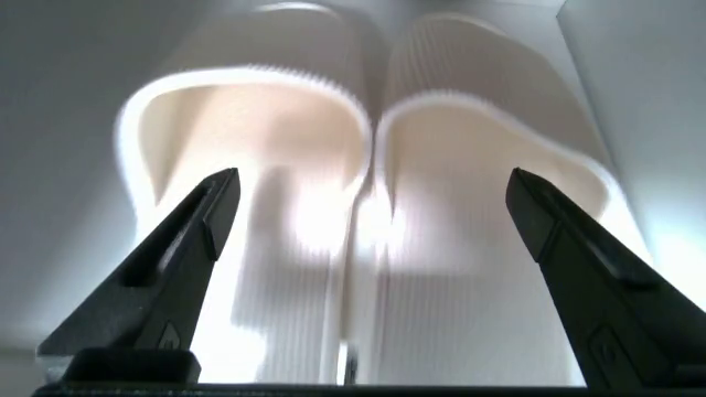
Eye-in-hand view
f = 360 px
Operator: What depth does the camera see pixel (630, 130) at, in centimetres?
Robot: 24.5 cm
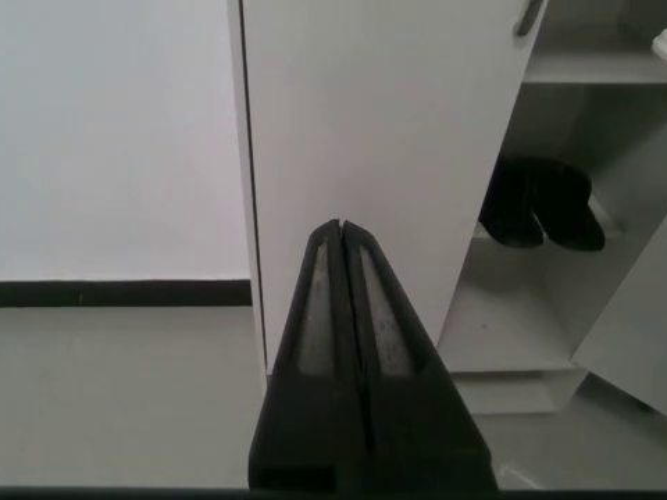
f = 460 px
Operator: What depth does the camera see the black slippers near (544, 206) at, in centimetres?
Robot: 63.7 cm
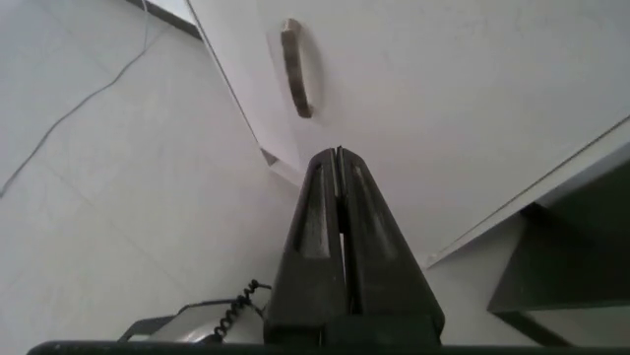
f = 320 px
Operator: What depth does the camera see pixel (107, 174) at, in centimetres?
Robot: 111.3 cm
